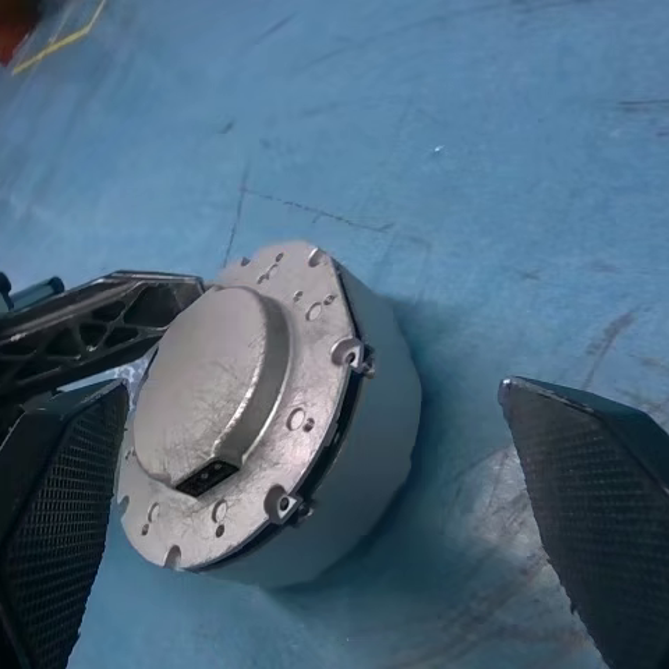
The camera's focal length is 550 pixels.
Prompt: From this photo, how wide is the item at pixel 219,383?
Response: About 7.7 cm.

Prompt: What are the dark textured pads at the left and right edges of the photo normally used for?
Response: They are normally used to grip and hold objects without letting them slip.

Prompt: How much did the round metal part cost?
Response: The photo doesn't show what the part cost, so I can't tell.

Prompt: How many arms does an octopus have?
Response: An octopus has eight arms.

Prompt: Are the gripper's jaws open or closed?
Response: The jaws are open, with a wide gap between them.

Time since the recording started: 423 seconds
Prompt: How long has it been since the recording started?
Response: 423 seconds

